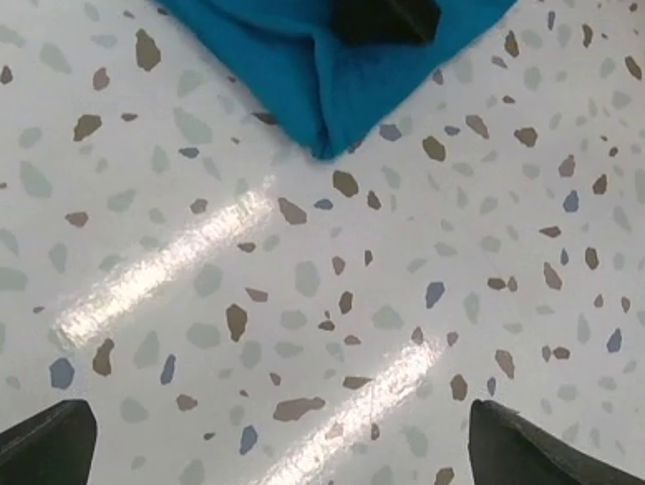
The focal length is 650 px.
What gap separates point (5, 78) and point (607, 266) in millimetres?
404

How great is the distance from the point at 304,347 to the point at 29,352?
0.482 feet

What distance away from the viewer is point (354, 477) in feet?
1.188

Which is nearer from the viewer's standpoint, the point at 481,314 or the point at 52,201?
the point at 52,201

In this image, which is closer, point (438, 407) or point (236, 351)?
point (236, 351)

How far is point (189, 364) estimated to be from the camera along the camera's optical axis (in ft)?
1.134

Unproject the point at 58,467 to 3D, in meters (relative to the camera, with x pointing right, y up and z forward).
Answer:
(-0.052, -0.044, 0.122)

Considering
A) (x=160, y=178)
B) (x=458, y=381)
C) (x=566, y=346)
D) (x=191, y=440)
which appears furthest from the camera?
(x=566, y=346)

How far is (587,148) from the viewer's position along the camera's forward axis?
483 mm

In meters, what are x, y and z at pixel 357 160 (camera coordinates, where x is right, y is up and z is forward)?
(0.022, 0.051, 0.413)

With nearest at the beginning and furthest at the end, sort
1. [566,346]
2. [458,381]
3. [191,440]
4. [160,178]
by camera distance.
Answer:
[191,440]
[160,178]
[458,381]
[566,346]

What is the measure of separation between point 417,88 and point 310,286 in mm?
154

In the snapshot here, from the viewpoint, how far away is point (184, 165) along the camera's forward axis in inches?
14.63

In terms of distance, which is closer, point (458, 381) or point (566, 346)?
point (458, 381)

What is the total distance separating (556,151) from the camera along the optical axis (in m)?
0.472

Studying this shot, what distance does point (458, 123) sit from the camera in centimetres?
44.7

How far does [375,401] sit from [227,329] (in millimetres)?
98

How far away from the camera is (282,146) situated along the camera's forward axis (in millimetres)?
396

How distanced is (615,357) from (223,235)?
0.942 ft

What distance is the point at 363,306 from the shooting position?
39.0cm

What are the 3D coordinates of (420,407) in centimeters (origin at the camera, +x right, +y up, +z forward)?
(6.0, -10.1, 38.7)

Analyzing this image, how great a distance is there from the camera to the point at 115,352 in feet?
1.095

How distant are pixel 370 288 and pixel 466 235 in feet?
0.265
